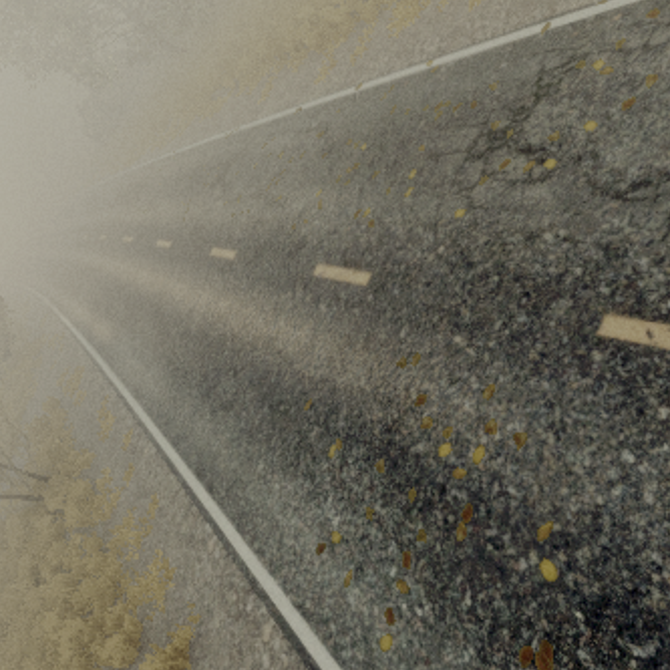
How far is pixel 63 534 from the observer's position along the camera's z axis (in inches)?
583

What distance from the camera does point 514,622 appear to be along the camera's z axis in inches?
198

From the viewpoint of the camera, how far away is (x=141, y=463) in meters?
12.7

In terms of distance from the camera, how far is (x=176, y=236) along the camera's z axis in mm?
16708

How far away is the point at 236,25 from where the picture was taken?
2203cm

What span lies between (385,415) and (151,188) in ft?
59.6

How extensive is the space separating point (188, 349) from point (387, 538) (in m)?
7.21

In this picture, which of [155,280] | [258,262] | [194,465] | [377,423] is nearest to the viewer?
[377,423]

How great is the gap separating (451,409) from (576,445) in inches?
53.8

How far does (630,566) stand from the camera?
14.7ft

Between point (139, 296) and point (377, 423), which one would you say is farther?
point (139, 296)

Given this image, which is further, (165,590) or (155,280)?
(155,280)

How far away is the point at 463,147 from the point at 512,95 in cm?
82

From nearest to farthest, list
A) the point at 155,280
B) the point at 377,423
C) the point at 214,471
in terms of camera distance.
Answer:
the point at 377,423 < the point at 214,471 < the point at 155,280

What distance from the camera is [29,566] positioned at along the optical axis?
15.1 metres

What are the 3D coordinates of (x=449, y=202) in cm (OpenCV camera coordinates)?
(134, -159, 749)

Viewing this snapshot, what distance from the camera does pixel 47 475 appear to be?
55.4 ft

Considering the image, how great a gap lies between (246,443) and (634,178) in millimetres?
6028

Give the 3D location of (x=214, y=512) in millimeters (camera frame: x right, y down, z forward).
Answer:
(-1691, 2355, 9334)

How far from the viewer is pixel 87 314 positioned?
2198 cm

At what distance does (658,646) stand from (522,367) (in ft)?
7.11

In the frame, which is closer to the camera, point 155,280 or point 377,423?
point 377,423

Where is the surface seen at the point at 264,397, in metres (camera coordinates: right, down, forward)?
(-1.01, 0.81, 9.29)
